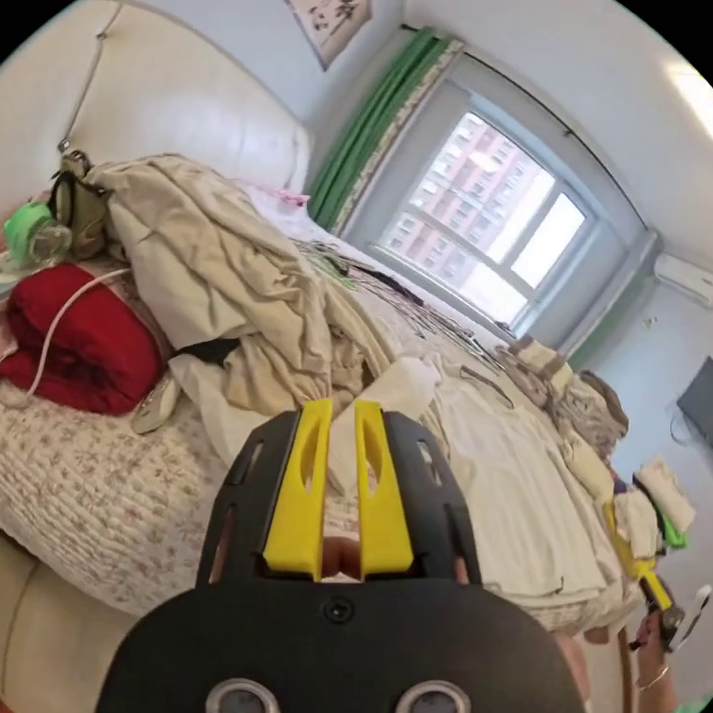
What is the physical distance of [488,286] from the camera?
3.000m

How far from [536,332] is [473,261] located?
1165mm

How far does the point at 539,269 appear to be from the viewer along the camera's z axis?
2.840 metres

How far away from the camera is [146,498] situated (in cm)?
17.6

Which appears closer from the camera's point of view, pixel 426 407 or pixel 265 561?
pixel 265 561

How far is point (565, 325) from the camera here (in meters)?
2.810

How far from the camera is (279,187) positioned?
1460 mm

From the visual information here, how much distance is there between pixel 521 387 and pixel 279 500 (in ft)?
4.980

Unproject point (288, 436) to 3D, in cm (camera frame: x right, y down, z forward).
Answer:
(-2.5, 2.9, 9.3)

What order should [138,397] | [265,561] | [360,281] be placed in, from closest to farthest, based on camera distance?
[265,561]
[138,397]
[360,281]

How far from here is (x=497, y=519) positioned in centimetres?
40.7

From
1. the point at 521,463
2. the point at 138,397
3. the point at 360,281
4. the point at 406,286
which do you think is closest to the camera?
the point at 138,397

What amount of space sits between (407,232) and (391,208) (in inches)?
12.97

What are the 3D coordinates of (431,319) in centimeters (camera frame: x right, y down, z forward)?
(38.4, -19.6, 136.0)

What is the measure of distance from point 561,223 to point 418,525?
3907 mm

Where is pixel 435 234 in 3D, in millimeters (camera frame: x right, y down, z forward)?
(860, -1369, 2790)

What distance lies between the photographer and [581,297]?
8.684 feet

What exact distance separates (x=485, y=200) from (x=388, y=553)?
3.431 meters

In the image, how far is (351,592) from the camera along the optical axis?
0.137 feet

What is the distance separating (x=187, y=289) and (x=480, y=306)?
335.7 centimetres

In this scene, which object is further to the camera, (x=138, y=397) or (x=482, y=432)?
(x=482, y=432)

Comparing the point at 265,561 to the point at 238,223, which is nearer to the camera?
the point at 265,561

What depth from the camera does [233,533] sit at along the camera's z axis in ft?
0.188
